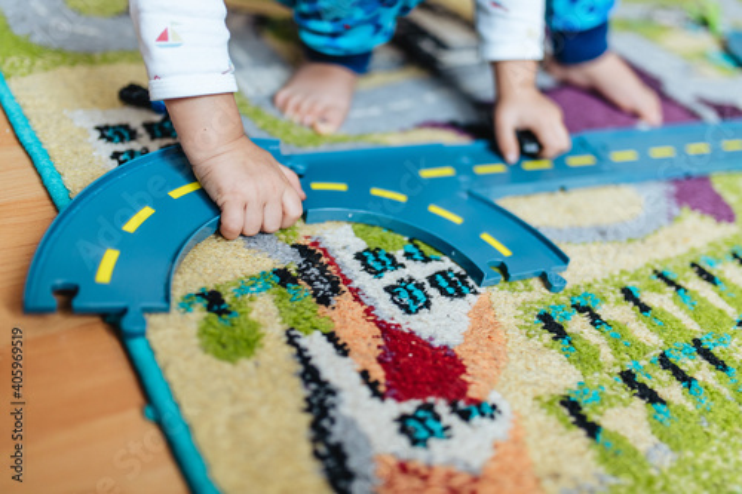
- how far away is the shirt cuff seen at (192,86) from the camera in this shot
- 58.2 cm
